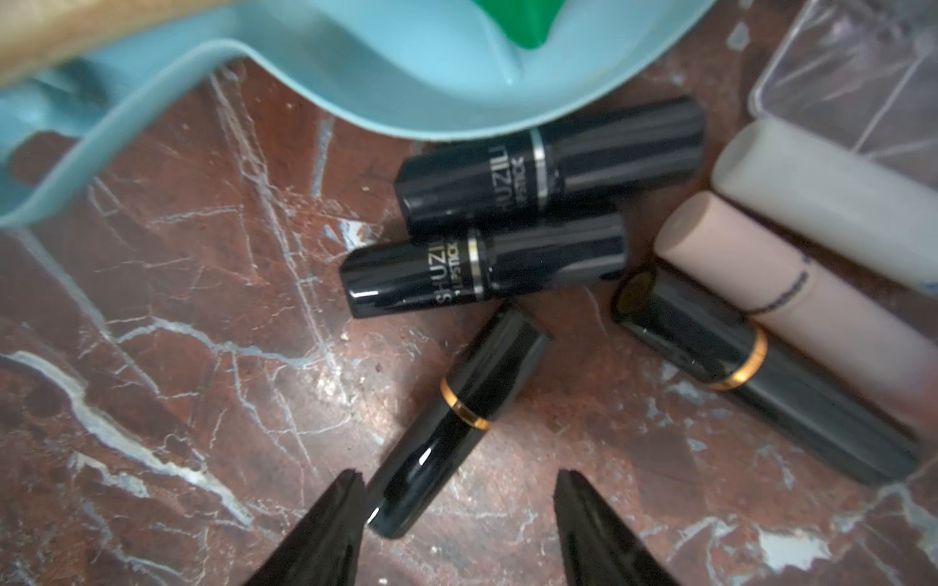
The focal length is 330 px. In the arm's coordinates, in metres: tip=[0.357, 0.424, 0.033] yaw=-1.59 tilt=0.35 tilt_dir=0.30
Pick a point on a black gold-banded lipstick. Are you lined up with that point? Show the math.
Black gold-banded lipstick: at (456, 416)
Spot straight below the gripper: (461, 473)
Gap right in the image ≈ -0.001 m
Gap up in the image ≈ 0.018 m
Image right, in the arm's axes = (cos(yaw), sin(yaw)) = (cos(-1.59), sin(-1.59)) = (-0.019, -1.000)
Image up, in the arm's axes = (-sin(yaw), cos(yaw)) = (1.000, -0.019)
Move = gap right × image right + gap up × image up = -0.001 × (-0.019, -1.000) + 0.018 × (1.000, -0.019) = (0.018, 0.001) m
Target = tip + move = (0.357, 0.424) + (0.018, 0.001) = (0.375, 0.425) m
Length of the move = √(0.018² + 0.001²) = 0.018 m
Lined up (within 0.02 m)? 0.018 < 0.02, so yes
